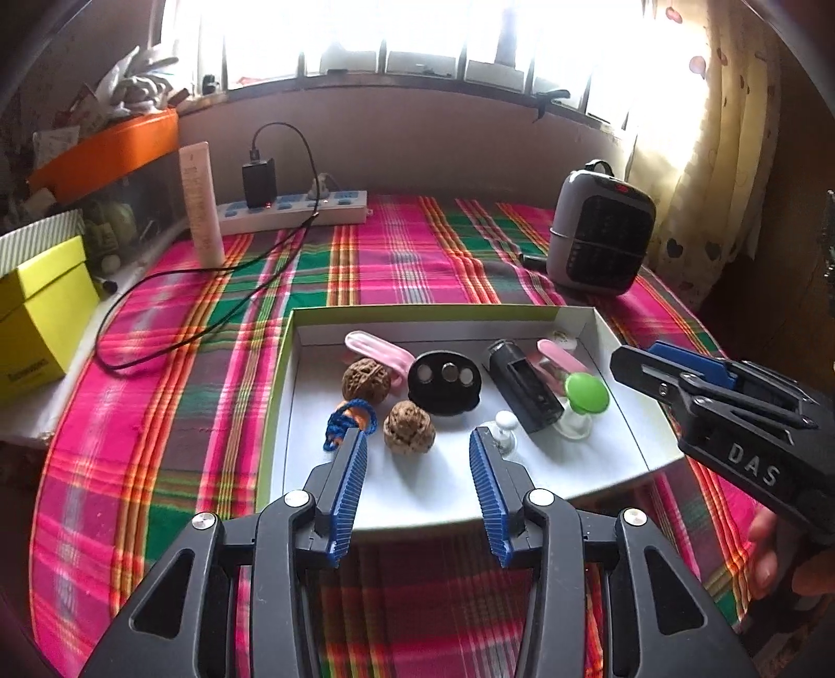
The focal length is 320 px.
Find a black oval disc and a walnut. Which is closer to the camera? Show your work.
Black oval disc: at (445, 382), depth ~ 19.7 cm
Walnut: at (408, 426), depth ~ 16.0 cm
Compare the depths: 16.0 < 19.7
Closer to the camera: walnut
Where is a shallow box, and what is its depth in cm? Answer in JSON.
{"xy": [627, 413], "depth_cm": 20.3}
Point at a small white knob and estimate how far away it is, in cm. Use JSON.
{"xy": [505, 424], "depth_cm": 16.1}
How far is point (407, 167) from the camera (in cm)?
50.2
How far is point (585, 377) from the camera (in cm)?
19.0
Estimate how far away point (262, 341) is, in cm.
23.3
